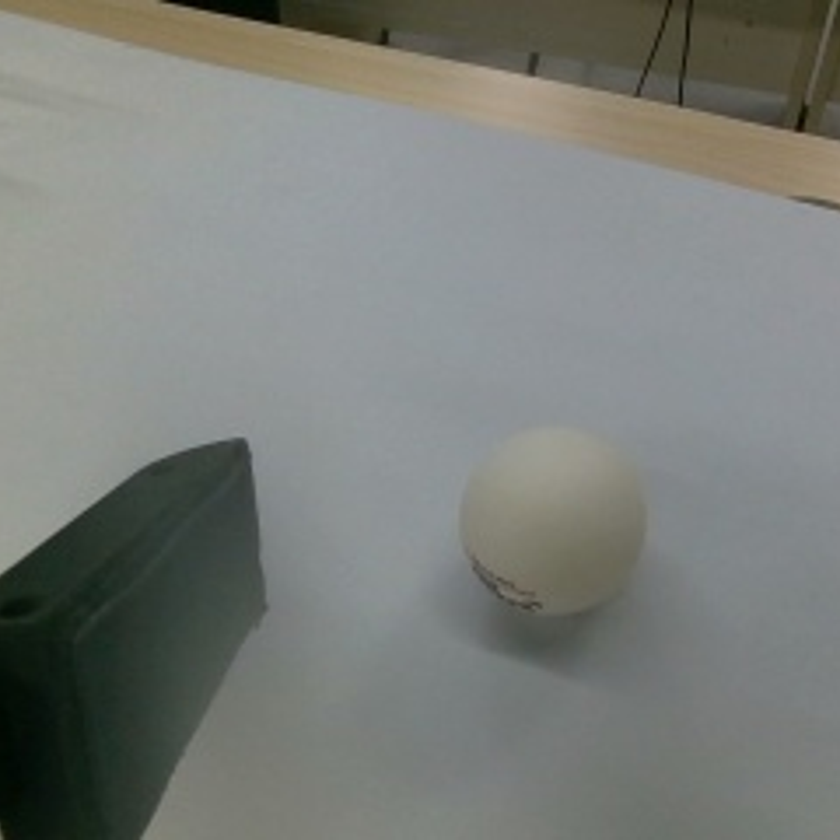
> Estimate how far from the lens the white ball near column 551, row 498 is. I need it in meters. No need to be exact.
about 0.15 meters
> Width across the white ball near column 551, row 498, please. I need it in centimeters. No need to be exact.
about 4 centimeters
